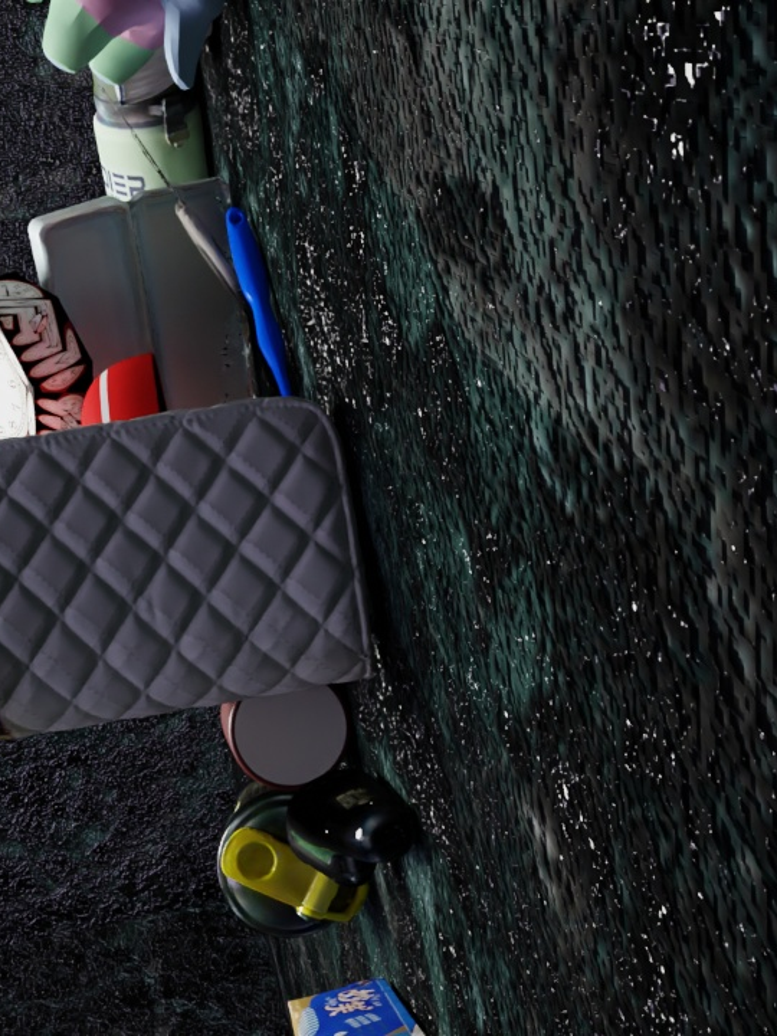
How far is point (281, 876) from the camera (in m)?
0.888
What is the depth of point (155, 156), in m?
0.911
